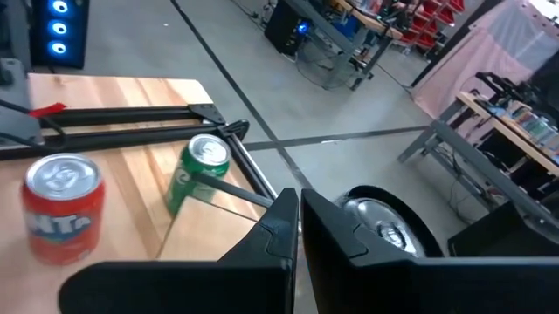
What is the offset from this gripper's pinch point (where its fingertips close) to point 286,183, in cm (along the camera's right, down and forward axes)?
(4.7, 17.2, 174.0)

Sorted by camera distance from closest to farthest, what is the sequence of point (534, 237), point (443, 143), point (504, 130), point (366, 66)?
point (534, 237) → point (504, 130) → point (443, 143) → point (366, 66)

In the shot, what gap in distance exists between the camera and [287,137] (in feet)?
7.294

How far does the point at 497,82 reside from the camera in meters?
2.355

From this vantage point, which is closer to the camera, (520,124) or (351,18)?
(520,124)

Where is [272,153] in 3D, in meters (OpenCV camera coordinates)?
(-0.042, -0.002, 1.997)

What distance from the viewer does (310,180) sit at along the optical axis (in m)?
1.963

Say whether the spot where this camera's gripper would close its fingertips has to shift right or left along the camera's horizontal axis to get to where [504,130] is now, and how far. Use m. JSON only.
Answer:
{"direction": "right", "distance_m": 1.575}

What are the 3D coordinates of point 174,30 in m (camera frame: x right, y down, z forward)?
(-0.969, -1.152, 2.640)

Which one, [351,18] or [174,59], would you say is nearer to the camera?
[174,59]

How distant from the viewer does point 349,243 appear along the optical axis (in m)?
0.065

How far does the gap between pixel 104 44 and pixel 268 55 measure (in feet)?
5.490

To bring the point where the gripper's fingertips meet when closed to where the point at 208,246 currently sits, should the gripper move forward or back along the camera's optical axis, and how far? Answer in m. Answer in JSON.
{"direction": "forward", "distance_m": 0.138}

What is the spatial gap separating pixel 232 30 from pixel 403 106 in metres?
2.564

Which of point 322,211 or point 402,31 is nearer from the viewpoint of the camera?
point 322,211

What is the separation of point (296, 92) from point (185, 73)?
111.7 cm

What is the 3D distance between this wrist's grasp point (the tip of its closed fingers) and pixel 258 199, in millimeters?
158

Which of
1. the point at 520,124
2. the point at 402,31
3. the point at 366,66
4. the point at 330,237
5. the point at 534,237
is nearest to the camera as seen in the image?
the point at 330,237

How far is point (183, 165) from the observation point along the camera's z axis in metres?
0.354

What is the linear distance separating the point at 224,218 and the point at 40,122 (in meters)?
0.318

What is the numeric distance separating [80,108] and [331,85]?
314.6 centimetres

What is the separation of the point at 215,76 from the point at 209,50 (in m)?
0.453

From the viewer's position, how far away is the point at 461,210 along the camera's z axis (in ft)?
8.348

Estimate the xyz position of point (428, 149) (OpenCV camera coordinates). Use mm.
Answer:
(1461, -45, 2748)

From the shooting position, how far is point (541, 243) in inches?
69.62

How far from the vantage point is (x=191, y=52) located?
249.9 cm

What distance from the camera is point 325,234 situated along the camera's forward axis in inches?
2.86
